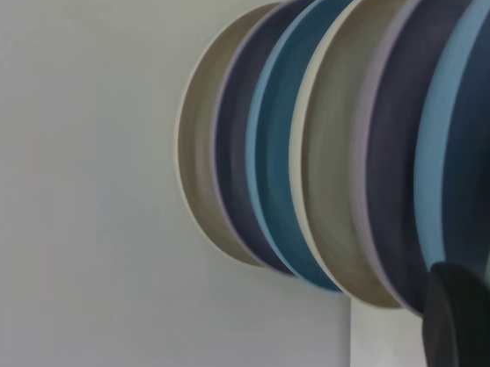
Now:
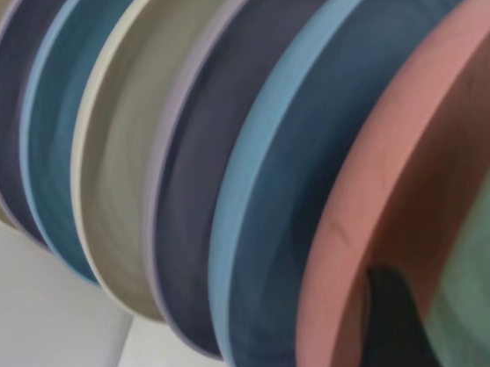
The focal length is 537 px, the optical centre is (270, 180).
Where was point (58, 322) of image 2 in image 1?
[295, 337]
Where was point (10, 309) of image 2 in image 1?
[258, 333]
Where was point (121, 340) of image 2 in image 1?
[348, 342]
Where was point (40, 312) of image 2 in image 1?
[280, 331]
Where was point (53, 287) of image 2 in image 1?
[283, 309]
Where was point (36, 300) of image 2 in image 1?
[274, 322]
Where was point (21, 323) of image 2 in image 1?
[268, 343]
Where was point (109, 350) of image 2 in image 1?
[341, 353]
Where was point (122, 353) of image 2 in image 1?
[353, 353]
